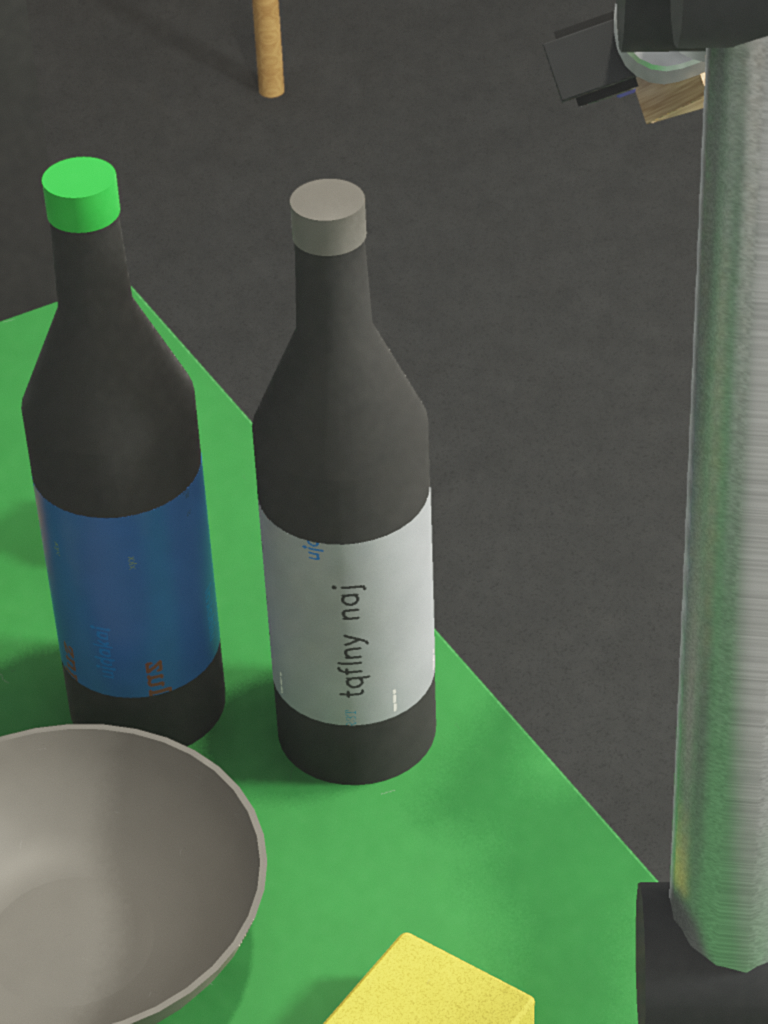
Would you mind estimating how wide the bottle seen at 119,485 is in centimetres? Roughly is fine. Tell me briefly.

I'd say 7 cm.

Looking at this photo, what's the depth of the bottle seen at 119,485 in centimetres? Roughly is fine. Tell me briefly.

I'd say 109 cm.

